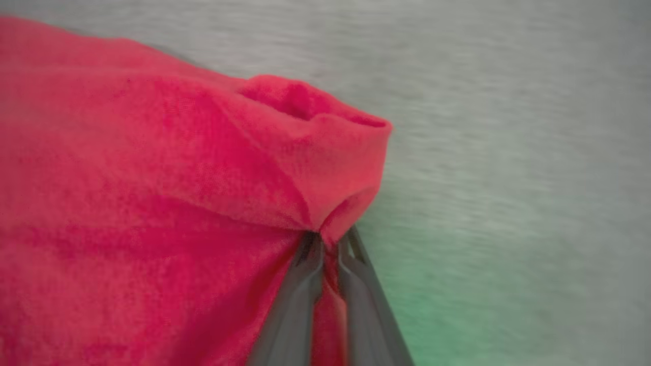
depth reading for pixel (x=443, y=284): 0.101 m
sensor-to-pixel (x=591, y=150) distance: 0.104 m
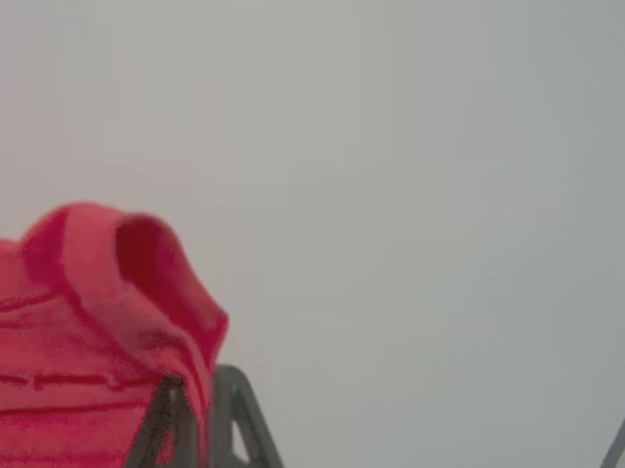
depth reading for pixel (x=285, y=275): 0.282 m
sensor-to-pixel (x=80, y=170) distance: 0.253 m
